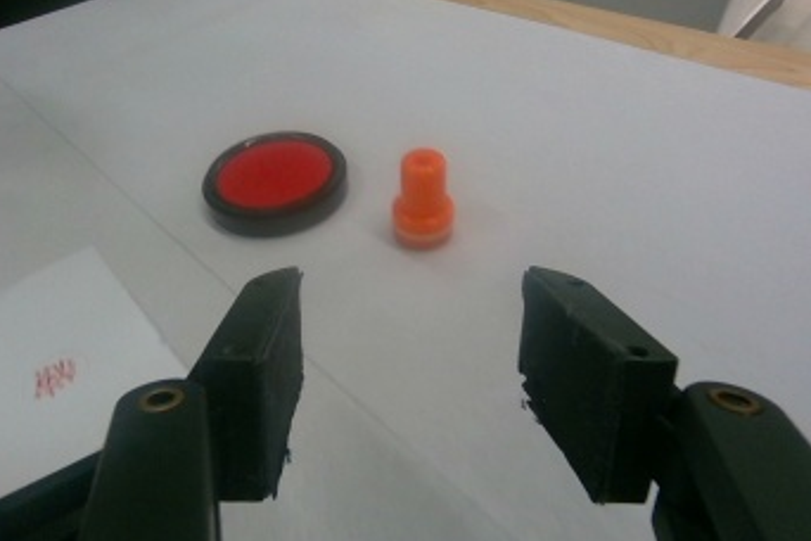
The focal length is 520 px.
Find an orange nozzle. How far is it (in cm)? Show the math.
Location: (420, 207)
Edges: (397, 199), (451, 199)
Apparent span = 451 − 397 = 54 px
Actual span ≈ 2.3 cm
Depth = focal length × actual span / apparent span = 520 × 2.3 / 54 = 22.1 cm
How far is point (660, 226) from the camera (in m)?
0.216
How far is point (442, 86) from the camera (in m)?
0.315
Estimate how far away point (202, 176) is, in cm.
27.0
